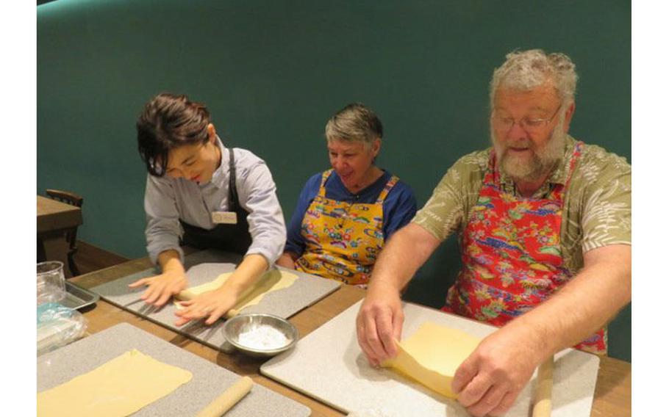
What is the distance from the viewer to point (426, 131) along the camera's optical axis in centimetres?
192

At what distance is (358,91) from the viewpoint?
6.93 ft

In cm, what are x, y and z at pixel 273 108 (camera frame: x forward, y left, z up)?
(246, 34, 57)

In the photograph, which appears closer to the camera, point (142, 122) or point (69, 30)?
point (142, 122)

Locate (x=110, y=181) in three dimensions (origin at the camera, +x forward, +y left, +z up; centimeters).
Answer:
(357, 184, 22)

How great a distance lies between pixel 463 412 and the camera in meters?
0.75

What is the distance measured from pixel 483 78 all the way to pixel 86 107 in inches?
131

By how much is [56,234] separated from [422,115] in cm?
194

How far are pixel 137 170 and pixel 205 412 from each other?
2998 millimetres

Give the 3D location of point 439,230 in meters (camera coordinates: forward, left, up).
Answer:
(1.33, -0.32, -0.07)

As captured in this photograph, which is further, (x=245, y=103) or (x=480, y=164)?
(x=245, y=103)

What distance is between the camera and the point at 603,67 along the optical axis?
4.95 feet

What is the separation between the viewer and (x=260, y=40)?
7.97ft

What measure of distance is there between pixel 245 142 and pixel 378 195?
1.21 m

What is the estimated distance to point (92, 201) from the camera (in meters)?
3.78

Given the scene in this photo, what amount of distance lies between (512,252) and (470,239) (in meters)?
0.13

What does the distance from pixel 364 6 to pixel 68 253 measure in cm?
208

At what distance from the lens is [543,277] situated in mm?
1242

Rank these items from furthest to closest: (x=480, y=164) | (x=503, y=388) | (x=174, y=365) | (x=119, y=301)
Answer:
1. (x=480, y=164)
2. (x=119, y=301)
3. (x=174, y=365)
4. (x=503, y=388)

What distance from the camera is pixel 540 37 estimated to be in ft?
5.25

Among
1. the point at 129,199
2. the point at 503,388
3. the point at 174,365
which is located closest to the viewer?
the point at 503,388

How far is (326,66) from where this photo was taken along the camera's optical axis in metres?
2.20

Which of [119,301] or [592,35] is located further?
[592,35]
